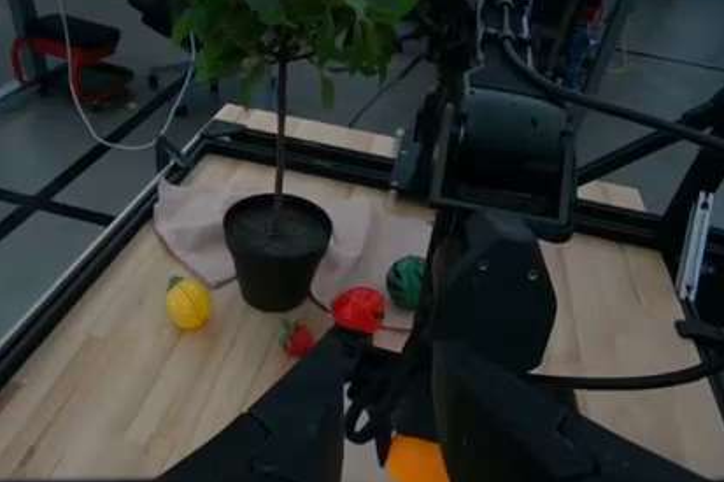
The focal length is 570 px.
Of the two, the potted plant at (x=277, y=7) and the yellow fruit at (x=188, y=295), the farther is the yellow fruit.
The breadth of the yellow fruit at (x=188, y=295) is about 4.8 centimeters.
